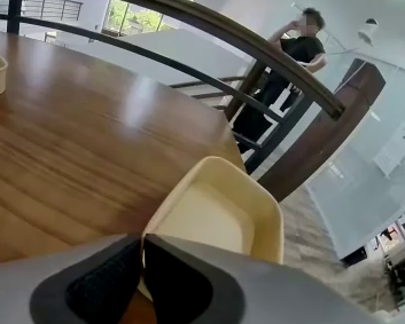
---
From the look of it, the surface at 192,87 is 2154 millimeters from the camera.
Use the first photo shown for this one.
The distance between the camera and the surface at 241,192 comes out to 248 millimeters.
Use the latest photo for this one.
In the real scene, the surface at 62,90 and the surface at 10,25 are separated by 791 millimeters, point to point.
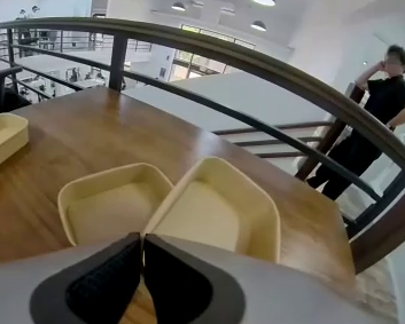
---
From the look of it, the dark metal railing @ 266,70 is 571 millimeters from the camera.
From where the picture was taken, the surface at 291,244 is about 352 millimeters away.
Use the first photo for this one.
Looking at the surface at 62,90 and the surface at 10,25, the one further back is the surface at 10,25.
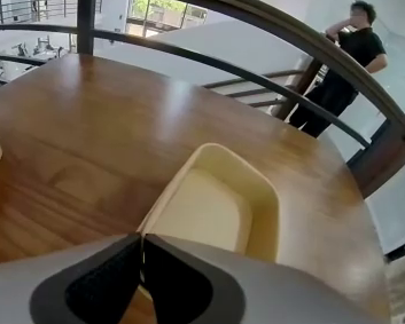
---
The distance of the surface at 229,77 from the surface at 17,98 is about 2210 millimeters.
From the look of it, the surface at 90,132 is 225 millimeters from the camera.
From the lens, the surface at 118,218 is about 170 millimeters away.
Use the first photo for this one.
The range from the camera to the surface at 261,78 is 2025 millimeters.
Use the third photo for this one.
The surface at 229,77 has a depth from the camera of 2081 millimeters.
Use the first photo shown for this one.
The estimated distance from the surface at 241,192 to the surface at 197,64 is 2177 millimeters.
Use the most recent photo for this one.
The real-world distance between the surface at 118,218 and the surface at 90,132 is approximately 148 millimeters.
